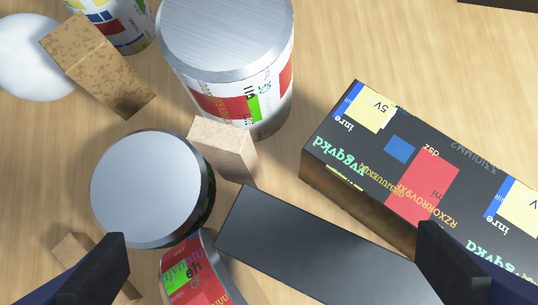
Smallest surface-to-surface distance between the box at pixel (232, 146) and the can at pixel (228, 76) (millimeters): 18 millimetres
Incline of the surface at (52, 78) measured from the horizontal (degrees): 76 degrees
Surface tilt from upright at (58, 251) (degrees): 90 degrees
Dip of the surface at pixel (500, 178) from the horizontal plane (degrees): 0 degrees
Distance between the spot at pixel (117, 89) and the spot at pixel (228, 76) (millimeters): 121 millimetres
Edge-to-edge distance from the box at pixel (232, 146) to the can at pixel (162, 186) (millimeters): 7 millimetres
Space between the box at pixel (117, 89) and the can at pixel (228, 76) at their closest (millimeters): 41 millimetres
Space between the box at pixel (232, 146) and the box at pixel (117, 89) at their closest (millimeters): 89 millimetres
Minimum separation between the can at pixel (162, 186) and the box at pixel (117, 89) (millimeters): 28 millimetres
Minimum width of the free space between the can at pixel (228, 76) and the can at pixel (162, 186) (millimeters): 19 millimetres
